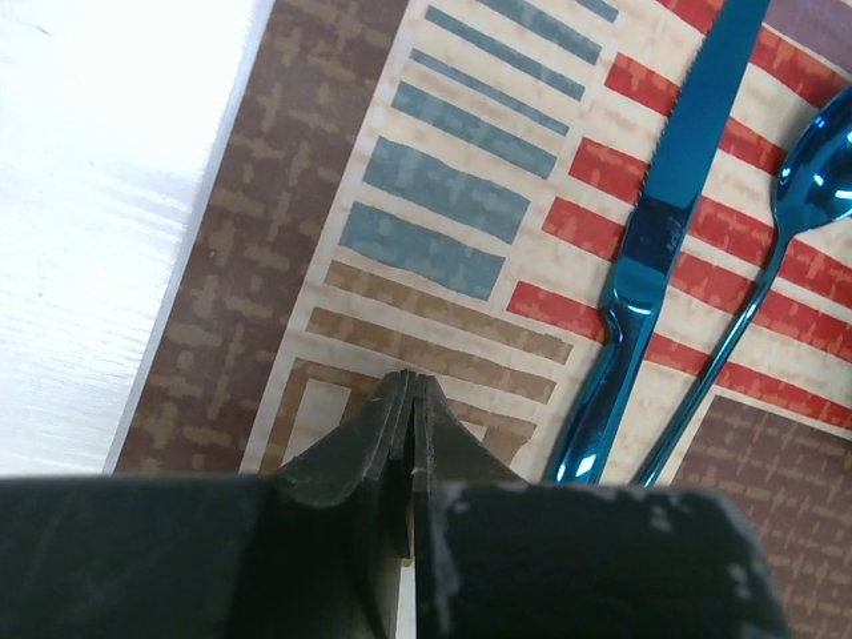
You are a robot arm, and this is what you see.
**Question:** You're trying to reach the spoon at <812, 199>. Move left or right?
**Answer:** right

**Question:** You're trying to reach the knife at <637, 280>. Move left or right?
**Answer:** right

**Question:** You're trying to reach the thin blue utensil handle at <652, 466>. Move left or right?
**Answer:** right

